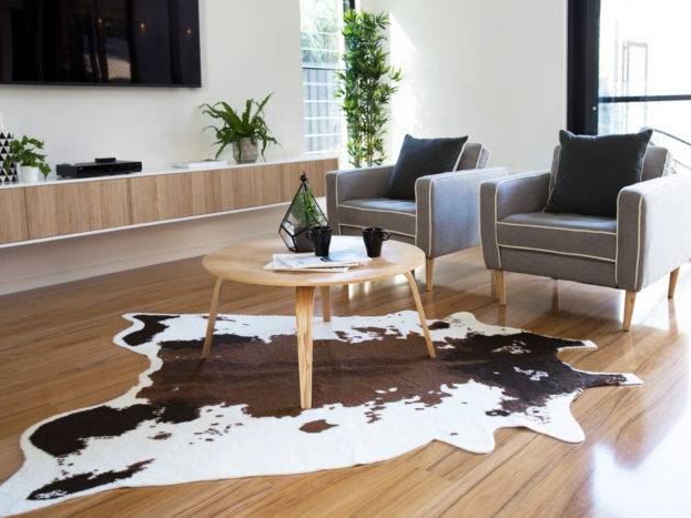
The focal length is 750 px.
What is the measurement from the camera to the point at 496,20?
5.56 meters

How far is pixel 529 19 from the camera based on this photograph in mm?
5366

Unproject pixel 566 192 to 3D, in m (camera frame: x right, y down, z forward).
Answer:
(1.09, -0.33, 3.70)

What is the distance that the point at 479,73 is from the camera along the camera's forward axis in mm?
5716

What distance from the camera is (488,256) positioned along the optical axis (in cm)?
369

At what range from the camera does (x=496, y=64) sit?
5611 mm

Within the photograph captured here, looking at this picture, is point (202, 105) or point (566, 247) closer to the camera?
point (566, 247)

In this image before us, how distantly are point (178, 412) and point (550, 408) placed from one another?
3.95 ft

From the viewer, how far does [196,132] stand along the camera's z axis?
512 centimetres

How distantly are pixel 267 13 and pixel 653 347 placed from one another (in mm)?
3770

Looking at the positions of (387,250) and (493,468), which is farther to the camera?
(387,250)

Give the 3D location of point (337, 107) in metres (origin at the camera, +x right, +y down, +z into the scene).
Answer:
(-0.07, -1.31, 6.43)

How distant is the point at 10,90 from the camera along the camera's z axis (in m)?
4.10

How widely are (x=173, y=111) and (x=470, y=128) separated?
2.29 m

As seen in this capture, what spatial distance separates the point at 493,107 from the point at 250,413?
3946 mm

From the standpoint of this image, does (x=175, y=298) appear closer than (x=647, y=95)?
Yes

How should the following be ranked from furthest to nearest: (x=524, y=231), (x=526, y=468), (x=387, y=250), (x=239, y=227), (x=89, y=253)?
(x=239, y=227) → (x=89, y=253) → (x=524, y=231) → (x=387, y=250) → (x=526, y=468)

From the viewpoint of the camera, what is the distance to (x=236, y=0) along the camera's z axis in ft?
17.2

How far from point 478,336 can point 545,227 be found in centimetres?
66

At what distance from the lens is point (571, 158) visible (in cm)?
374

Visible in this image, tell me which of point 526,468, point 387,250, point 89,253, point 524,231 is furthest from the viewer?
point 89,253

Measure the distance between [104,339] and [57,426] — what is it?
37.3 inches

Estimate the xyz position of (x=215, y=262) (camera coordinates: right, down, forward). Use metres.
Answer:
(-0.49, 0.01, 2.79)
